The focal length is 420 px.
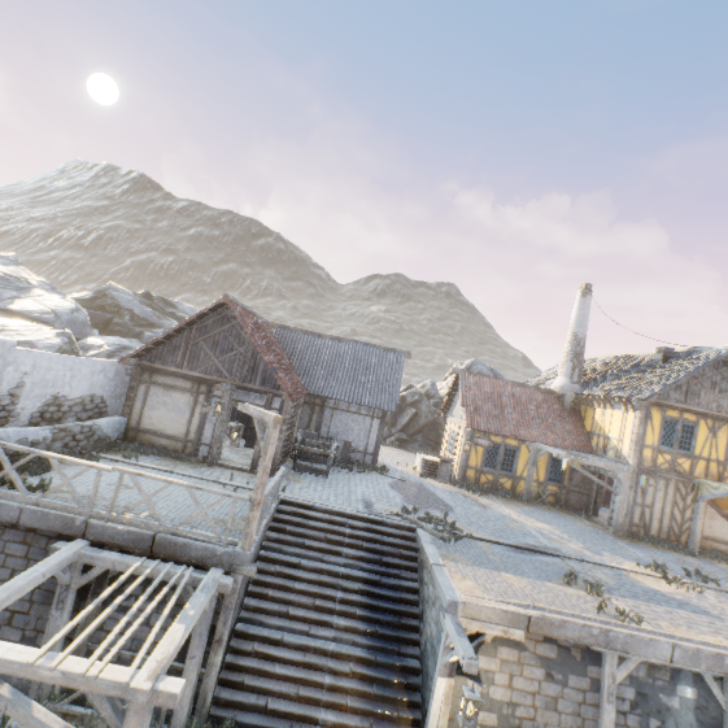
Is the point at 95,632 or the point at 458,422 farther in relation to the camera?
the point at 458,422

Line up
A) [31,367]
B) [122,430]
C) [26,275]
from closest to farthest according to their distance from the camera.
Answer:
[31,367]
[122,430]
[26,275]

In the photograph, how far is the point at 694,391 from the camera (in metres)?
18.3

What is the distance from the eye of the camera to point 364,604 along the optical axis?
1118 cm

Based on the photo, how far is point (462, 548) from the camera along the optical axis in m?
12.5

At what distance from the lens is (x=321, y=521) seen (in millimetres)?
12905

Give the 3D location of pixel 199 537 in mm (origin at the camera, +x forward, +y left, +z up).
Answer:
(9196, 3604, -3782)

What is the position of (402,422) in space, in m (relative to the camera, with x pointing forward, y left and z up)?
(30.03, -2.77, -4.15)

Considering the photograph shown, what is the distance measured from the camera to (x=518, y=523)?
54.2ft

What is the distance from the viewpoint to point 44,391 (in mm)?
11914

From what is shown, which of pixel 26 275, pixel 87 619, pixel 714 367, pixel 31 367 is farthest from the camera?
pixel 26 275

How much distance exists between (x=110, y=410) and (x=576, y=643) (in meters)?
15.3

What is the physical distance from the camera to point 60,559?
7.68 meters

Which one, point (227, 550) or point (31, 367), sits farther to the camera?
point (31, 367)

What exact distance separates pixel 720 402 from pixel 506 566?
13704 mm

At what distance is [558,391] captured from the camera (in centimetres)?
2324

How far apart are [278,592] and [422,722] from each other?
14.0 feet

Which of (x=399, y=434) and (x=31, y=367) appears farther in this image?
(x=399, y=434)

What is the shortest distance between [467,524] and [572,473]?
29.9 ft

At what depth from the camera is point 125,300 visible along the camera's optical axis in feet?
102

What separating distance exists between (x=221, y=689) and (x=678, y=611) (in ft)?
37.8

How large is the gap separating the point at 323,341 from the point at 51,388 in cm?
1225

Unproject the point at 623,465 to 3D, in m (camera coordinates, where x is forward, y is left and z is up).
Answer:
(18.47, -11.28, -4.38)
